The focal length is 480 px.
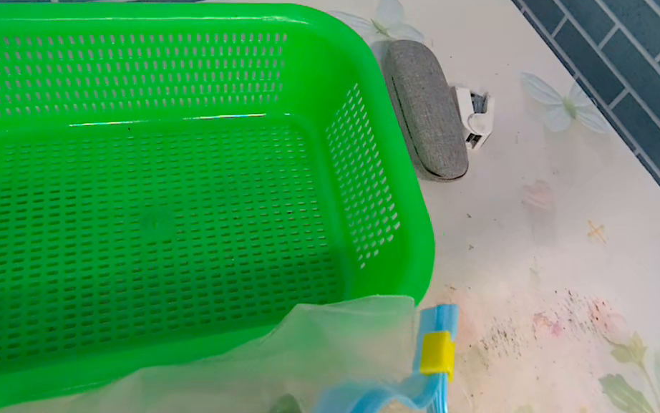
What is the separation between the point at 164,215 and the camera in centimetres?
39.6

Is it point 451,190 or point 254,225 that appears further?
point 451,190

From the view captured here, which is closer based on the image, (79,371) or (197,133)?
(79,371)

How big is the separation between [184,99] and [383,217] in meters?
0.205

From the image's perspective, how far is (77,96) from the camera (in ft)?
1.298

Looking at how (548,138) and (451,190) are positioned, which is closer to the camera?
(451,190)

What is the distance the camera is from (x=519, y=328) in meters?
0.420

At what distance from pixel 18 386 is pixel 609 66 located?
2.180ft

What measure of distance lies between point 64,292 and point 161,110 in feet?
0.526

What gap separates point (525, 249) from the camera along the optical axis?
0.457 meters

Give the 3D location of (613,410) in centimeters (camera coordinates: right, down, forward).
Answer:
(23.7, 16.0, 40.5)

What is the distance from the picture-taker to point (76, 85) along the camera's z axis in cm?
38.8

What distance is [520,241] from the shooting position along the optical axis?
1.506 ft

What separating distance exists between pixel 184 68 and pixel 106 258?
15.4cm

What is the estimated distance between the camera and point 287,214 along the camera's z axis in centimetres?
41.8

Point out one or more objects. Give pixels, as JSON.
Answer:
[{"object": "green perforated plastic basket", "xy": [111, 18]}]

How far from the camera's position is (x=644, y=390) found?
0.418 metres

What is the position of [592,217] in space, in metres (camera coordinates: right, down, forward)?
(0.269, 0.012, 0.490)
